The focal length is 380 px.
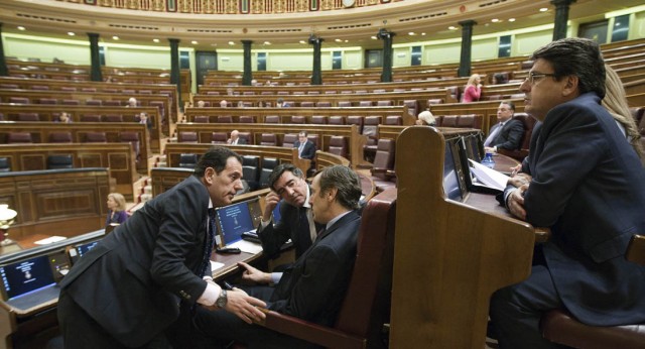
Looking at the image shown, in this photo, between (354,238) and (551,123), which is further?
(354,238)

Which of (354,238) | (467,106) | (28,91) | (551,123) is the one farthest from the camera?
(28,91)

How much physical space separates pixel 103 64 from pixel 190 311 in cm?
1292

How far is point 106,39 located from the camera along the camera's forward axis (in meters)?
10.5

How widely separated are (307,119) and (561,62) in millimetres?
5191

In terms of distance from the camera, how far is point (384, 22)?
855cm

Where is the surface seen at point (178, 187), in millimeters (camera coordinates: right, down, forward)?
(-421, 37, 1112)

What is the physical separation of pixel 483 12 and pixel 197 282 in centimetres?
793

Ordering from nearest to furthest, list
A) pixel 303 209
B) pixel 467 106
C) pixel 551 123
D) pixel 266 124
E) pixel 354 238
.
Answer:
pixel 551 123
pixel 354 238
pixel 303 209
pixel 467 106
pixel 266 124

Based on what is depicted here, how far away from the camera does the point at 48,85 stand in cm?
749

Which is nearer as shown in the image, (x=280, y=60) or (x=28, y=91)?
(x=28, y=91)

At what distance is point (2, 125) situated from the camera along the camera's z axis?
15.8ft

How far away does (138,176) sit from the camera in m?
5.59

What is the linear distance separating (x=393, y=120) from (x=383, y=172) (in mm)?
2080

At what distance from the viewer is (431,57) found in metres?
11.2

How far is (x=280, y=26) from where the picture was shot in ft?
30.9

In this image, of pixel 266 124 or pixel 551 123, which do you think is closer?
pixel 551 123

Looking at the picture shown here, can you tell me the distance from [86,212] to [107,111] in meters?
2.71

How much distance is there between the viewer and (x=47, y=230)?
3.89 m

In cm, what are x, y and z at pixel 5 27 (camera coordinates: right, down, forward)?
(-750, -347, 898)

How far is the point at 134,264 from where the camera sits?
107 cm

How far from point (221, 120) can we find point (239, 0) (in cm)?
477

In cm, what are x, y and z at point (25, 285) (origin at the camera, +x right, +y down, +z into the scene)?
(-103, 39, 132)
